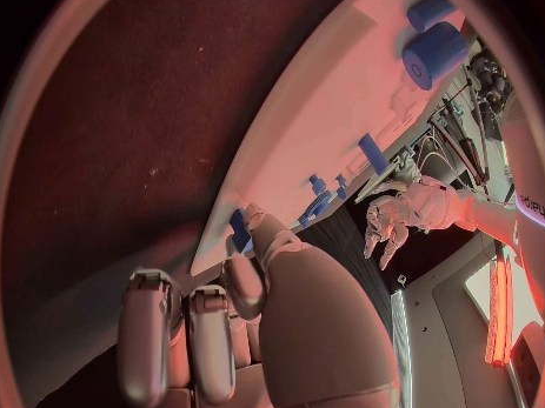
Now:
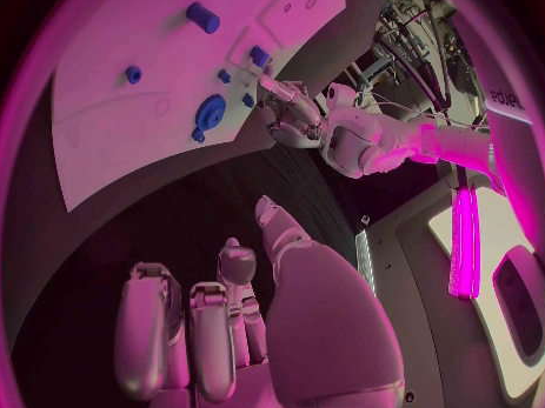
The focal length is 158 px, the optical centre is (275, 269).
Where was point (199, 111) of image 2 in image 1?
[313, 203]
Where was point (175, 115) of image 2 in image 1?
[299, 206]
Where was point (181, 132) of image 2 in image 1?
[294, 217]
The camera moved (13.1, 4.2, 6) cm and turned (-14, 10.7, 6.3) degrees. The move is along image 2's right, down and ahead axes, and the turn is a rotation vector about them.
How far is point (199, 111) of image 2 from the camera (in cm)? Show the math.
In image 1: (313, 203)
Lens distortion: too large to triangulate
Depth by eye ≈ 19.3 cm
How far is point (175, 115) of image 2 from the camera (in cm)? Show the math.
In image 1: (299, 206)
Lens distortion: too large to triangulate
Depth by eye ≈ 16.6 cm
